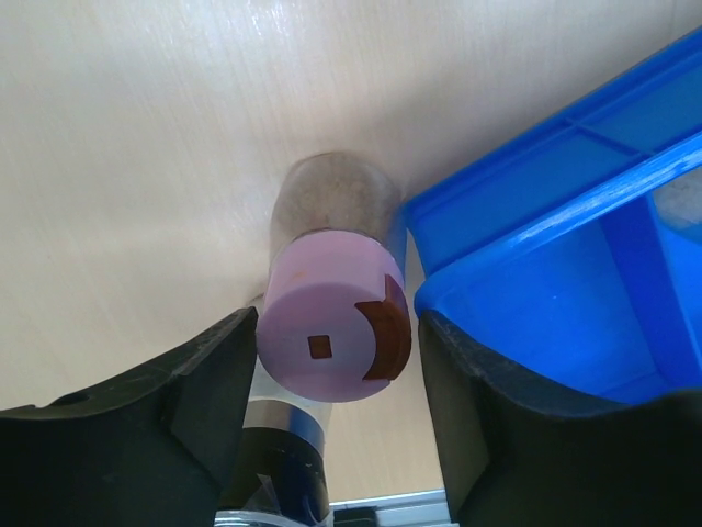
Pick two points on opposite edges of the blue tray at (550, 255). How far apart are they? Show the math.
True span ≈ 11.2 cm
Edge pixels: (407, 216), (657, 216)
Apparent span = 657 − 407 = 250 px
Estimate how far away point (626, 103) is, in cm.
16.7
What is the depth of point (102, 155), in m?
0.203
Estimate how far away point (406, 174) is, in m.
0.209
